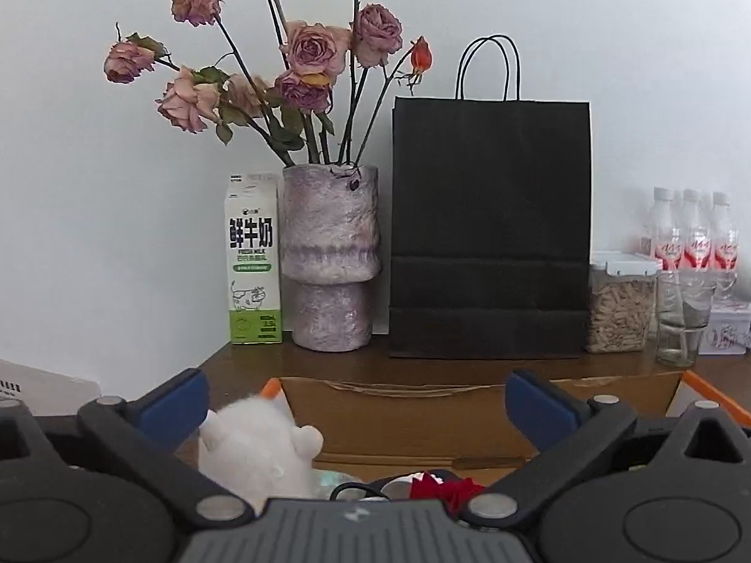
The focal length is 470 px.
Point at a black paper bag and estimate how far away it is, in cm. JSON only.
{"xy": [491, 182], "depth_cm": 55.1}
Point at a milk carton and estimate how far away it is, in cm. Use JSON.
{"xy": [253, 196], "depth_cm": 60.9}
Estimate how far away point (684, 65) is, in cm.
57.5
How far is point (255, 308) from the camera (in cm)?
62.4
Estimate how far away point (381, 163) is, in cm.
65.3
